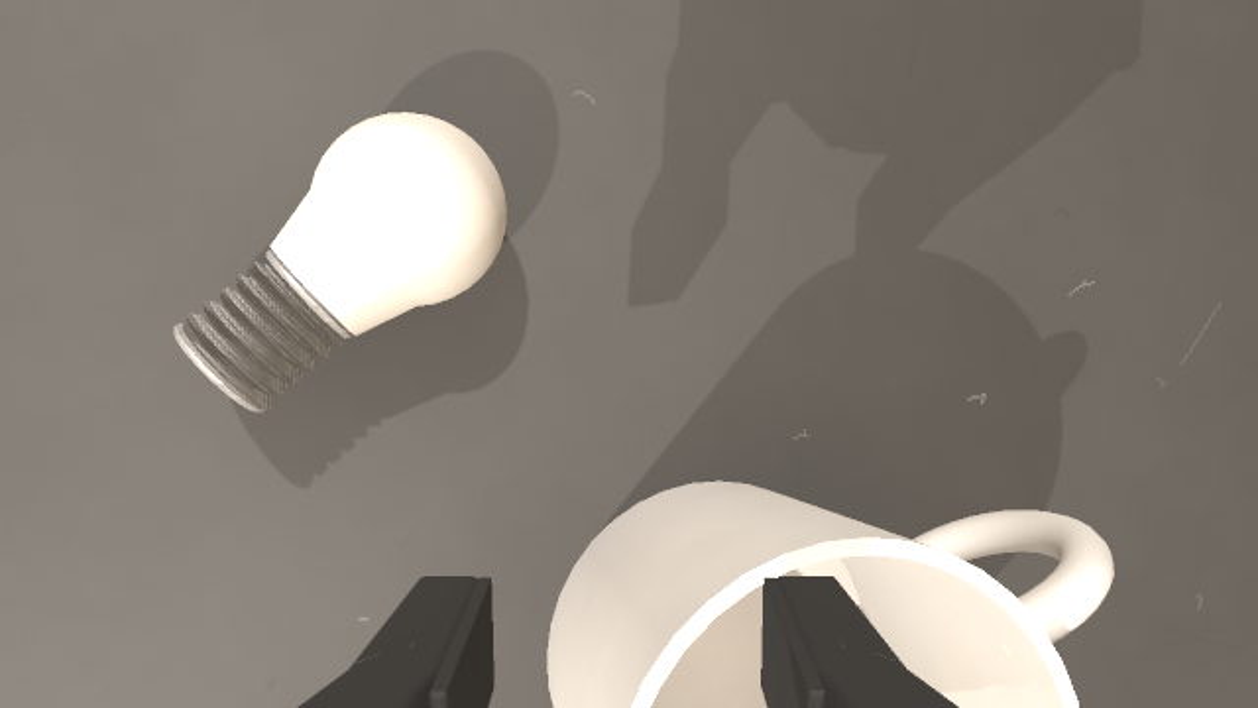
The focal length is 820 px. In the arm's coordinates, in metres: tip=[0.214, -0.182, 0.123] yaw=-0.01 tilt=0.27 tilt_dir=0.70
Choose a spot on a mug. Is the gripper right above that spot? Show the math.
Mug: pixel (755, 535)
Going straight down, the gripper lands at: (553, 524)
Offset right in the picture ~ 0.030 m
Offset up in the picture ~ 0.008 m
Picture right, in the arm's axes = (cos(yaw), sin(yaw)) = (cos(-0.01), sin(-0.01)) = (1.000, -0.010)
Picture up, in the arm's axes = (-sin(yaw), cos(yaw)) = (0.010, 1.000)
Move = offset right * picture right + offset up * picture up = 0.030 * (1.000, -0.010) + 0.008 * (0.010, 1.000) = (0.030, 0.008) m
Target = tip + move = (0.214, -0.182) + (0.030, 0.008) = (0.244, -0.174) m
Distance to move = sqrt(0.030**2 + 0.008**2) = 0.031 m
Lined up (within 0.02 m)? 0.031 >= 0.02, so no
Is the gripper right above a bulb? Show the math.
Bulb: pixel (354, 254)
Going straight down, the gripper lands at: (553, 524)
Offset right in the picture ~ -0.045 m
Offset up in the picture ~ 0.063 m
Picture right, in the arm's axes = (cos(yaw), sin(yaw)) = (cos(-0.01), sin(-0.01)) = (1.000, -0.010)
Picture up, in the arm's axes = (-sin(yaw), cos(yaw)) = (0.010, 1.000)
Move = offset right * picture right + offset up * picture up = -0.045 * (1.000, -0.010) + 0.063 * (0.010, 1.000) = (-0.044, 0.063) m
Target = tip + move = (0.214, -0.182) + (-0.044, 0.063) = (0.170, -0.119) m
Distance to move = sqrt((-0.044)**2 + 0.063**2) = 0.077 m
Lined up (within 0.02 m)? 0.077 >= 0.02, so no
